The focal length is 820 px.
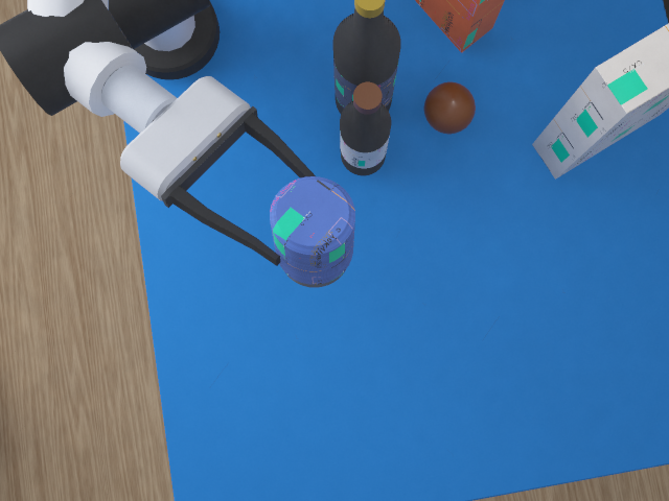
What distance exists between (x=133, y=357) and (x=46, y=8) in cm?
128.1

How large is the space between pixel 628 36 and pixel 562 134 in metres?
0.24

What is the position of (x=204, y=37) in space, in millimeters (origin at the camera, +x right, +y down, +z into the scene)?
(-169, -278, 1070)

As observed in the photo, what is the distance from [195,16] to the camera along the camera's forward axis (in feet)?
3.52

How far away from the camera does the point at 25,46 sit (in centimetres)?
80.1

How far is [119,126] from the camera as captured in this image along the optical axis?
2054 mm

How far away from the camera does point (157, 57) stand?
1.07 metres

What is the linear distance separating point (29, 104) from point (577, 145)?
154.7 centimetres

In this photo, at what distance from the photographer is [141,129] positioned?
2.652ft

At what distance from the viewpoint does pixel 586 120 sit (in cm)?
88.6

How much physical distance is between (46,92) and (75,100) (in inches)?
1.67

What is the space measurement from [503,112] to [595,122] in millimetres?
229

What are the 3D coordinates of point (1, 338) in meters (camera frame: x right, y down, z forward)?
(-0.790, 0.210, 1.981)

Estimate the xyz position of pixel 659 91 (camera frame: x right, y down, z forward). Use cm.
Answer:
(32.3, -15.9, 79.7)

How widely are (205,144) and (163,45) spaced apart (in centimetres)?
31.8

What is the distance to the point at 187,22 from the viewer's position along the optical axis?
1.04 metres

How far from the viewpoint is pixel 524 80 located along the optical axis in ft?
3.58

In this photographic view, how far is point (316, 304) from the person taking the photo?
1.05 metres
